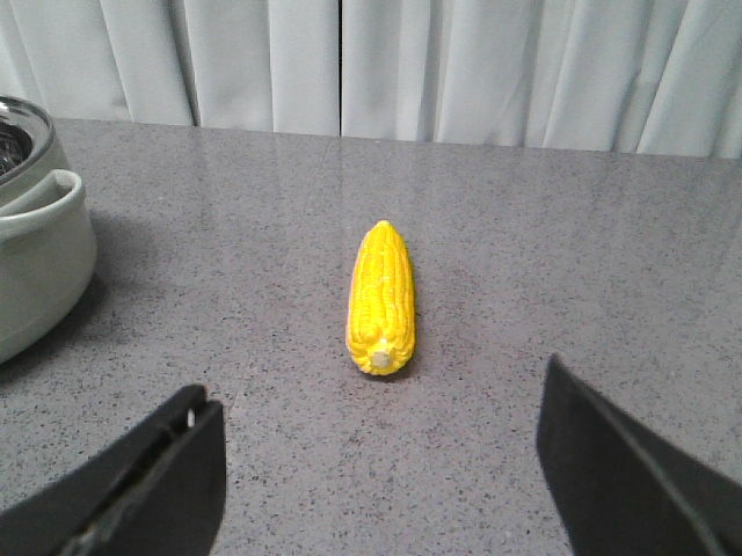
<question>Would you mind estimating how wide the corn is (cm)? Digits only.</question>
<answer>4.7</answer>
